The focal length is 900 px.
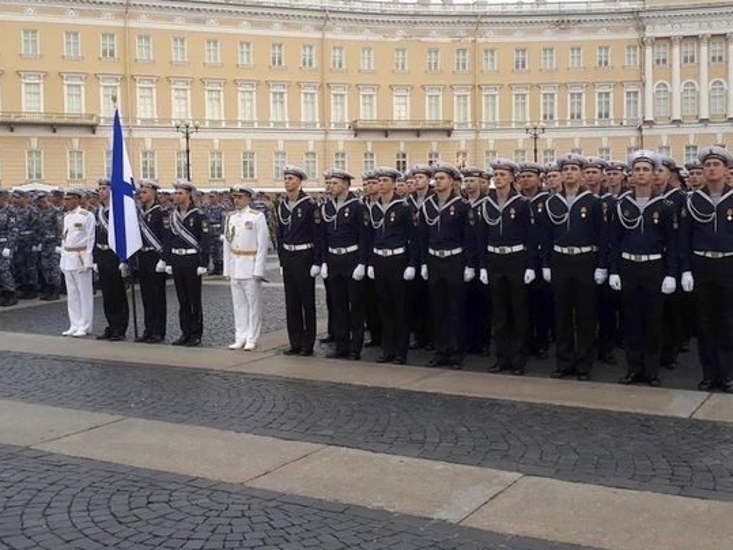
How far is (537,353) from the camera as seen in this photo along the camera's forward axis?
33.4 feet

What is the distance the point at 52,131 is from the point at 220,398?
51.6 m

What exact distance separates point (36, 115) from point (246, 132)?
541 inches

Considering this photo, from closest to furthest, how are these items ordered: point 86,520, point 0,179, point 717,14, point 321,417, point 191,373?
point 86,520 < point 321,417 < point 191,373 < point 0,179 < point 717,14

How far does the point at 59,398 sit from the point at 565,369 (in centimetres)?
490

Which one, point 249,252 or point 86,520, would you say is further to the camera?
point 249,252

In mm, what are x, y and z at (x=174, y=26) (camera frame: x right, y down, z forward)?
(-12415, -16067, 57076)

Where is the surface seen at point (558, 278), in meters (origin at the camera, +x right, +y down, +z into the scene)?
(1.91, 0.03, 9.00)

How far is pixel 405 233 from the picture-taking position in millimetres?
10017

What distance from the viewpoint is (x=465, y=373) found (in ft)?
30.1

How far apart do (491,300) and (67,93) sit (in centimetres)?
5118

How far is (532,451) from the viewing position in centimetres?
641

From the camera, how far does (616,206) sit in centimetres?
877

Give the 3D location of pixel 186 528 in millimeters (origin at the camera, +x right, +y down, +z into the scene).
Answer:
(-1003, 1414, 5040)

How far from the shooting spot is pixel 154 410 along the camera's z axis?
783 centimetres

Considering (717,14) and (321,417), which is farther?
(717,14)

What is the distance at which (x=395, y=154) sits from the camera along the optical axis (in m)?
64.6

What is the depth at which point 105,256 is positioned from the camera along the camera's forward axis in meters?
12.3

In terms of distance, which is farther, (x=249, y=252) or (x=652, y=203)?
(x=249, y=252)

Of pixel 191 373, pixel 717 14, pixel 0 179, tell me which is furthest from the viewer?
pixel 717 14

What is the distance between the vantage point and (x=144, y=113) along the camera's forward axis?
57.4 m

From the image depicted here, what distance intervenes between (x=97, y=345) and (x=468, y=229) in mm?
5119

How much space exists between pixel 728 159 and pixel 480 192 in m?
2.59
